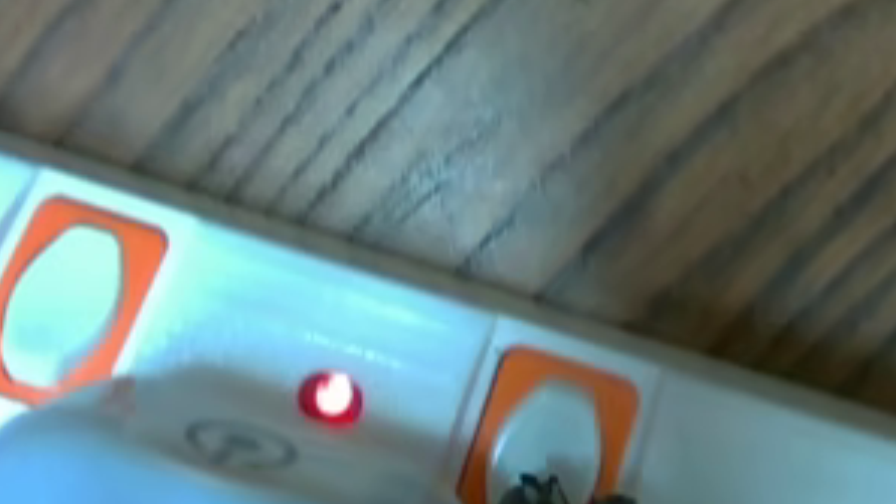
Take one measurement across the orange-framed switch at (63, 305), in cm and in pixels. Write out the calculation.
Real size ≈ 1.5 cm
Endpoints: (1, 277), (128, 335)
Size in the image = sqrt((128 - 1)^2 + (335 - 277)^2) = 140 px
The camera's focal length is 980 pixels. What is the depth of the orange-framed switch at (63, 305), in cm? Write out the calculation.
Distance = focal length * real size / size in the image = 980 * 1.5 / 140 = 10.5 cm
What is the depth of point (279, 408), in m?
0.099
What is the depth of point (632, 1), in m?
0.126
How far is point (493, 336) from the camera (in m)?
0.107
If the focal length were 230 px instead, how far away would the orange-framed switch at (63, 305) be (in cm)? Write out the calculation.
Distance = focal length * real size / size in the image = 230 * 1.5 / 140 = 2.5 cm
